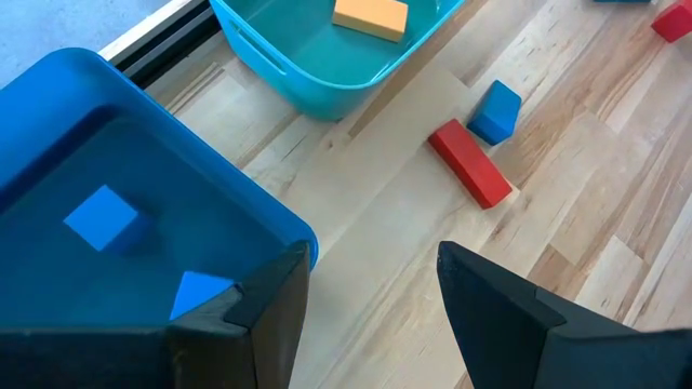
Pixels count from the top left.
Input: Suppose the image is a map with north at the bottom. Is the orange block seen at column 371, row 16 north of the red bar?
Output: no
Input: In the camera's view, which way would the blue cube seen at column 497, row 111 need to slide to line up with the orange block seen at column 371, row 16: left or right?
Output: left
Input: Which way, left or right, is the wrong direction to pan the camera to centre the red bar?
Output: left
